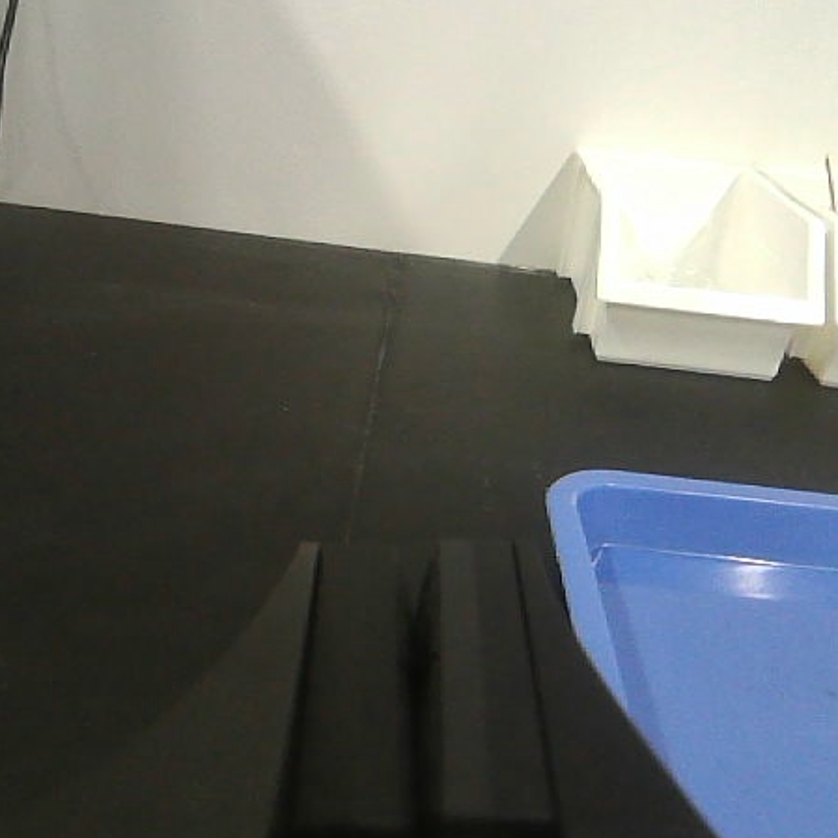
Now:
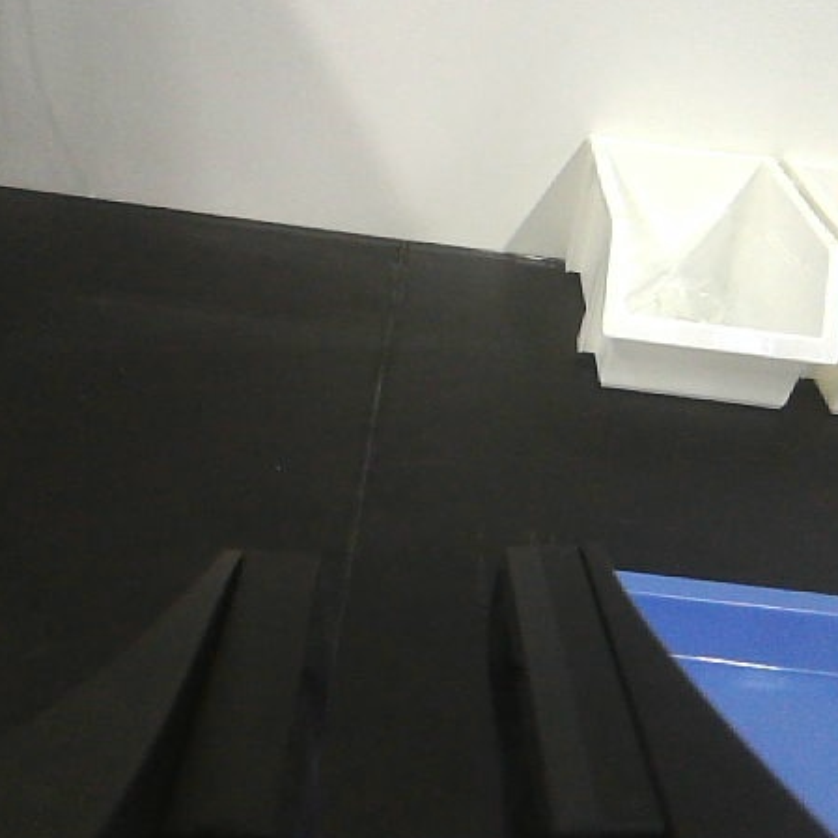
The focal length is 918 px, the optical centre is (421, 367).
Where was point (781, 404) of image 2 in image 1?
[771, 375]
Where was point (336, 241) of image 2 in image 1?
[337, 251]
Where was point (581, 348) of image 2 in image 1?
[576, 329]
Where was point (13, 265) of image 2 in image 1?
[25, 259]
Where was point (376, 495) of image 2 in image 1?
[380, 433]
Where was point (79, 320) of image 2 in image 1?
[88, 299]
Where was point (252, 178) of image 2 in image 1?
[257, 193]
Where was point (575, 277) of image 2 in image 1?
[567, 281]
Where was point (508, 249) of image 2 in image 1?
[502, 261]
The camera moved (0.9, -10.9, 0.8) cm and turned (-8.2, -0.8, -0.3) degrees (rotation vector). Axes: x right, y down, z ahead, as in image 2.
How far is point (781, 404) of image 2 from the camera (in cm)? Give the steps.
In image 1: (771, 375)
Lens distortion: small
With the camera's turn undone = (771, 375) rotated by (8.2, 0.8, 0.3) degrees = (789, 244)
Parallax in y = 244 - 404 = -160 px
Pixels from centre = 244 - 367 = -123 px
Depth = (focal length * move down - pixels from centre * move ahead) / parallax = (918 * (-10.9) - (-123) * 0.8) / (-160) = (-10006.2 - (-98.4)) / (-160) = -9907.8 / (-160) = 61.9 cm
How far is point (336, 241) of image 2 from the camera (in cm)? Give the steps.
In image 1: (337, 251)
Lens distortion: small
With the camera's turn undone = (337, 251) rotated by (8.2, 0.8, 0.3) degrees = (349, 114)
Parallax in y = 114 - 241 = -127 px
Pixels from centre = 114 - 367 = -253 px
Depth = (focal length * move down - pixels from centre * move ahead) / parallax = (918 * (-10.9) - (-253) * 0.8) / (-127) = (-10006.2 - (-202.4)) / (-127) = -9803.8 / (-127) = 77.2 cm
